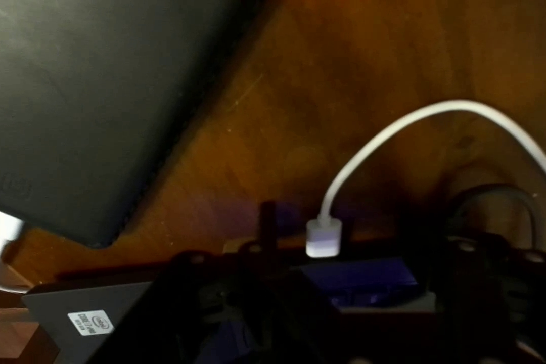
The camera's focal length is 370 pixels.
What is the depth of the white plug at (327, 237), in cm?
15.9
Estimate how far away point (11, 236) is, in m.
0.15
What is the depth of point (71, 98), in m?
0.12
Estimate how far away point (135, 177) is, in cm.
13.6
